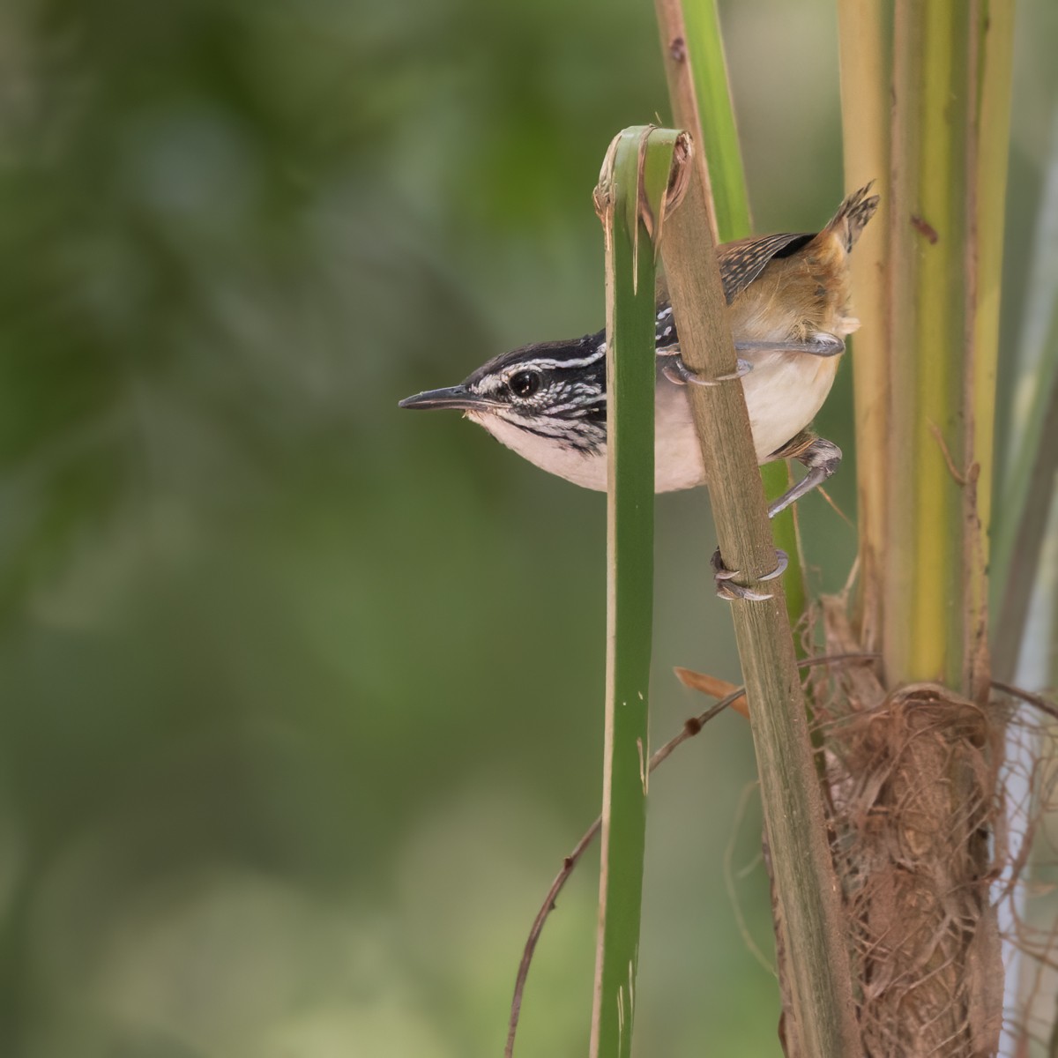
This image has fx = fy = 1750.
**Question:** How far off is pixel (714, 156) from the small wren located at (768, 366)? [centimetres]
**Answer:** 5.1 cm

**Question:** Estimate the distance between the camera and the small wren located at (768, 366). [centimetres]
**Answer:** 38.2 cm

**Question:** What is the depth value of pixel (964, 240)? [centimetres]
**Answer:** 37.7 cm

**Question:** Given 18 cm, is pixel (714, 156) nearer the camera than that? Reply YES or NO.
**Answer:** NO

**Question:** does the camera sit more than 70 cm from pixel (960, 18)
Reply YES or NO.
**Answer:** NO

**Question:** the depth at pixel (859, 86)? [centimetres]
**Answer:** 38.5 cm

**Question:** If you measured straight from pixel (960, 18) to pixel (859, 86) with a ruler, what would you get? [centimetres]
**Answer:** 2.8 cm

